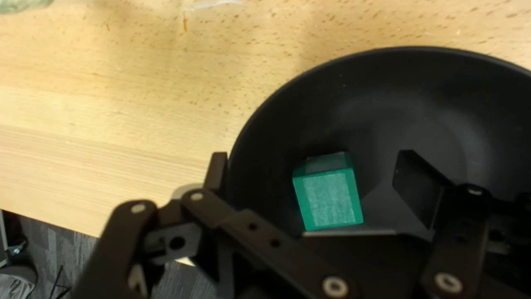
- Tell me the width of the green block at <323, 179> in the real world. Report lengths in millimetres. Return JSON.
- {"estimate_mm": 37}
- What depth does the camera see the green block at <323, 179> at? Report lengths in millimetres. Return JSON.
- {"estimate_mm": 185}
